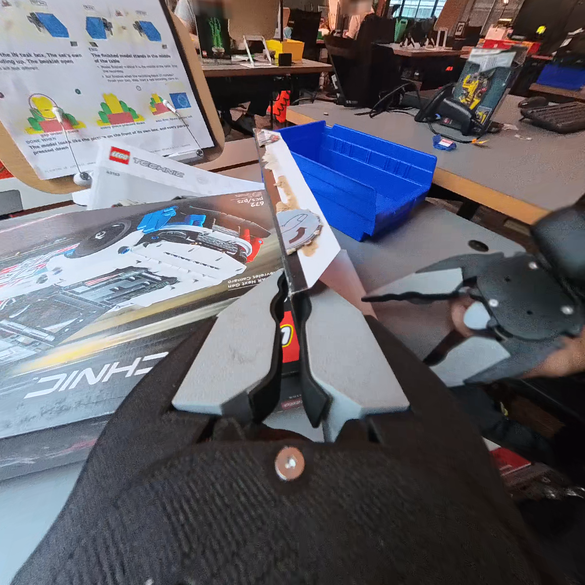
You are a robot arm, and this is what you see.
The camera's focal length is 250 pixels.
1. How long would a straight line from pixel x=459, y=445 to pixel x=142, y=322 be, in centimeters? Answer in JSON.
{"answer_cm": 20.1}
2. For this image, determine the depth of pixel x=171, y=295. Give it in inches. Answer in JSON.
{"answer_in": 8.1}
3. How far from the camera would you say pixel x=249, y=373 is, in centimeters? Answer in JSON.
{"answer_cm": 7.3}
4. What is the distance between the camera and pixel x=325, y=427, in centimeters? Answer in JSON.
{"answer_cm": 22.3}
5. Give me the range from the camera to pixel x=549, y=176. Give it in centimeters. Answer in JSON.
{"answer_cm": 51.9}
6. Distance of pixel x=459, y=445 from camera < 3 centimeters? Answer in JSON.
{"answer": false}
